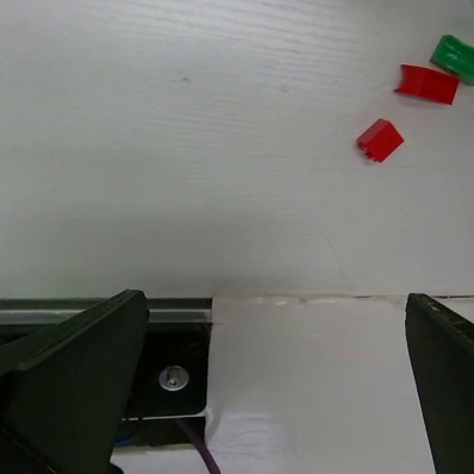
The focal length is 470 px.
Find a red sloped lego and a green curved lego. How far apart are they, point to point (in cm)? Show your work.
Red sloped lego: pixel (432, 85), depth ≈ 26.7 cm
Green curved lego: pixel (456, 57), depth ≈ 26.8 cm
Difference across the image ≈ 2.2 cm
Depth difference = 26.8 - 26.7 = 0.1 cm
Distance = √(difference across the image² + depth difference²) = √(2.2² + 0.1²) = 2.2 cm
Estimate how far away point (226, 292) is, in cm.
30.7
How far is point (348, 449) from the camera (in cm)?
37.9
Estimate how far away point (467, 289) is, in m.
0.344
